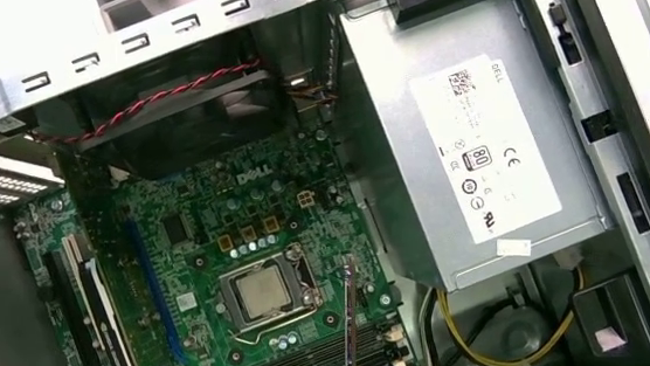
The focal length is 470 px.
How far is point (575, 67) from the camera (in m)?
0.20
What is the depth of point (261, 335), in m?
0.34
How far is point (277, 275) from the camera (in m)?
0.34
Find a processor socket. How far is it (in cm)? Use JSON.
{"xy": [270, 292], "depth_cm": 33.9}
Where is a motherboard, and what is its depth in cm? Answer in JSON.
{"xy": [192, 287], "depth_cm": 34.4}
